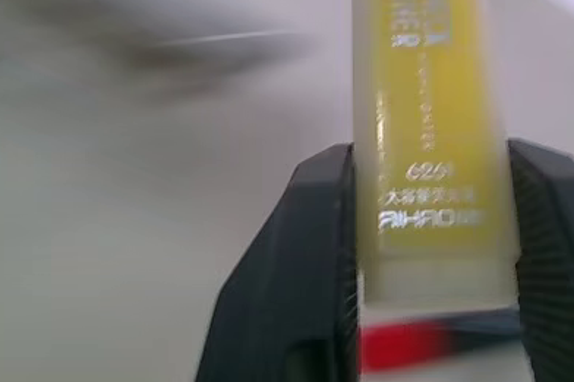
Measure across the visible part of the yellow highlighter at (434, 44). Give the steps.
Physical size ~ 2.2 cm
Opposite edges: (353, 49), (484, 42)
Size in pixels = sqrt((484 - 353)**2 + (49 - 42)**2) = 131 px
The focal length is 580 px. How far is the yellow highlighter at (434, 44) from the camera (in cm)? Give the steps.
Distance from the camera = focal length * physical size / size in pixels = 580 * 2.2 / 131 = 9.7 cm
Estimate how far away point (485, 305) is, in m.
0.083
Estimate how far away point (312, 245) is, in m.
0.069
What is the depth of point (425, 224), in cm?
8.4
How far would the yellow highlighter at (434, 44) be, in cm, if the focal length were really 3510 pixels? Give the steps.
Distance from the camera = focal length * physical size / size in pixels = 3510 * 2.2 / 131 = 58.9 cm
